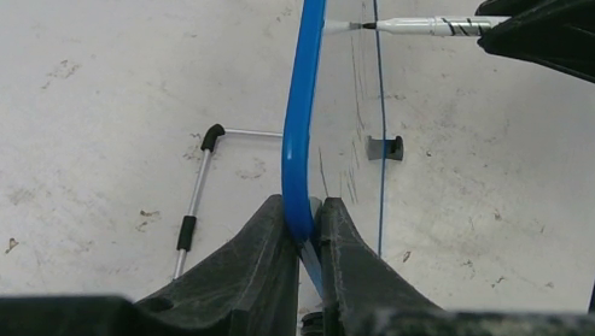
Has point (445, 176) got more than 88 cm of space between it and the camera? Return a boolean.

false

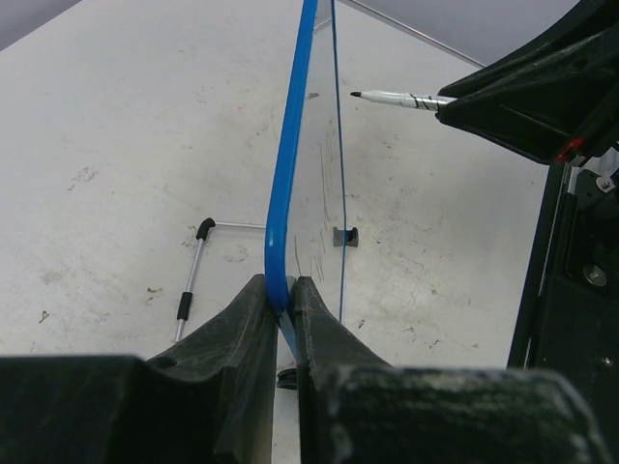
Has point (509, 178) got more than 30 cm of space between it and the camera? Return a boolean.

true

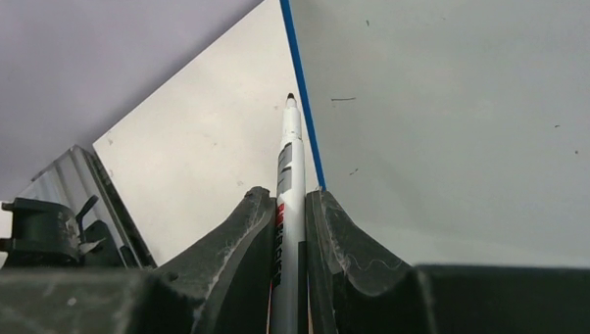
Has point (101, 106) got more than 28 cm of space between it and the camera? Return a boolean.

true

